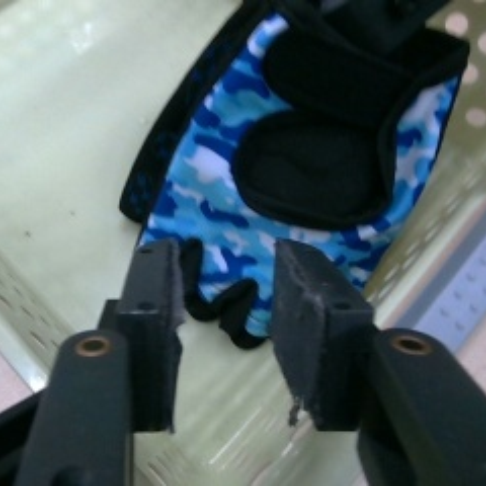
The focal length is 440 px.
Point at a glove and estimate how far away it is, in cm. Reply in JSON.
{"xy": [292, 144], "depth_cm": 14.9}
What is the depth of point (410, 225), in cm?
19.6
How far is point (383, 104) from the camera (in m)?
0.136
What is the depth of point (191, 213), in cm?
16.1
